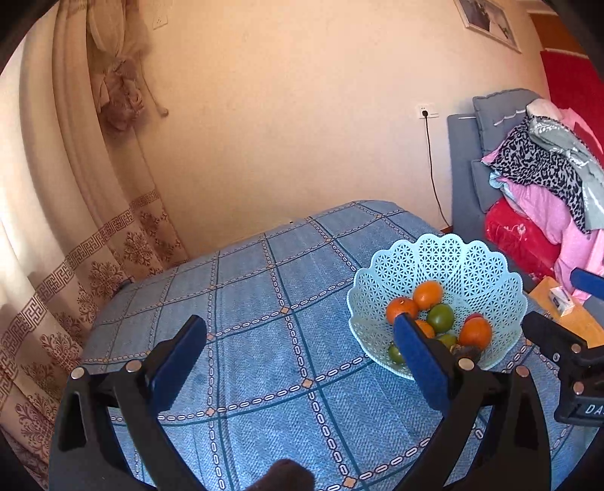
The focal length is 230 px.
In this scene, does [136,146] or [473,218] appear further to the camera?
[473,218]

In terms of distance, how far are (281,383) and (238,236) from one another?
1.022m

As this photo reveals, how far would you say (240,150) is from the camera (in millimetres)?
1002

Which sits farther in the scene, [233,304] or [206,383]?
[233,304]

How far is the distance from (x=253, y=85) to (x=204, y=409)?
3.809 ft

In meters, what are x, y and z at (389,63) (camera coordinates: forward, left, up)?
(0.895, -0.488, 1.015)

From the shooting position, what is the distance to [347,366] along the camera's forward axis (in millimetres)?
241

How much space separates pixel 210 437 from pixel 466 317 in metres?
0.340

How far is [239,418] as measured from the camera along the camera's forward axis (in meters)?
0.210

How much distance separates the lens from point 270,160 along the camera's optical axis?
105.4cm

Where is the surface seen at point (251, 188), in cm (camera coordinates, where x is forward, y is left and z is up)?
(109.7, 23.8, 30.1)

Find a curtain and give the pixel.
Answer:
(76, 227)

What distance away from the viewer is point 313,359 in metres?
0.263

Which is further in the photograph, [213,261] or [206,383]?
[213,261]

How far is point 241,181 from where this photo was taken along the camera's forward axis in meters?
1.071

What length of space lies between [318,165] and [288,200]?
0.234 m

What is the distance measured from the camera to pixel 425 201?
1.329 m

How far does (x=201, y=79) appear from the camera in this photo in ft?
2.600
